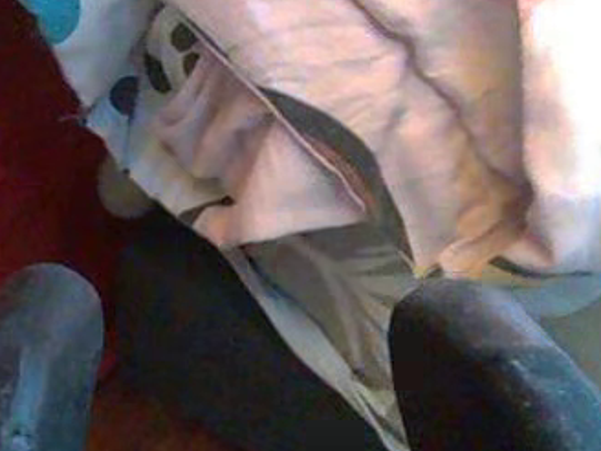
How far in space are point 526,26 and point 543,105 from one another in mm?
24

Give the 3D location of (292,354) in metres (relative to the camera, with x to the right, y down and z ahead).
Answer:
(-0.006, 0.072, 0.405)

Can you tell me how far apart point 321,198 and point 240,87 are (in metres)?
0.05

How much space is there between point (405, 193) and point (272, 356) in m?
0.18

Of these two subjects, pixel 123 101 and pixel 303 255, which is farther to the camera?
pixel 303 255

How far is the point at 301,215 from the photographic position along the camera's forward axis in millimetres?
265

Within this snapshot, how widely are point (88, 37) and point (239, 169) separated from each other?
7.3cm

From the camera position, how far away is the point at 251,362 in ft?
1.42

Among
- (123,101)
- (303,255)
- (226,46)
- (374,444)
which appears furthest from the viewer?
(374,444)

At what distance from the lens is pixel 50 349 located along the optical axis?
74 mm

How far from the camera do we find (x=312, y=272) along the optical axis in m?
0.36

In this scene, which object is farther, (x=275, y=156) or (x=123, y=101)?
(x=123, y=101)

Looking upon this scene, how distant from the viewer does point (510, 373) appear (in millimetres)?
76

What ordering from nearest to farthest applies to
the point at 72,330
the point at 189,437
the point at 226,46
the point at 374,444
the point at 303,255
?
the point at 72,330
the point at 226,46
the point at 303,255
the point at 374,444
the point at 189,437

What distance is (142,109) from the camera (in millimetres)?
320

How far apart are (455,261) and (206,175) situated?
4.17 inches

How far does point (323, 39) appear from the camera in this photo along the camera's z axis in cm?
24.5

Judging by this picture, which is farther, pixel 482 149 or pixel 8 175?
pixel 8 175

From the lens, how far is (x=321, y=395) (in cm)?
41.7

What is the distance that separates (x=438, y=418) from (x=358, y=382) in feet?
0.97

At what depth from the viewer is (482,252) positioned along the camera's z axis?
0.25 meters

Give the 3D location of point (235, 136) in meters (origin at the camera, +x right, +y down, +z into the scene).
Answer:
(-0.025, -0.033, 0.271)

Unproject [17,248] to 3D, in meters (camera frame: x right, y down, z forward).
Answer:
(-0.183, 0.014, 0.451)
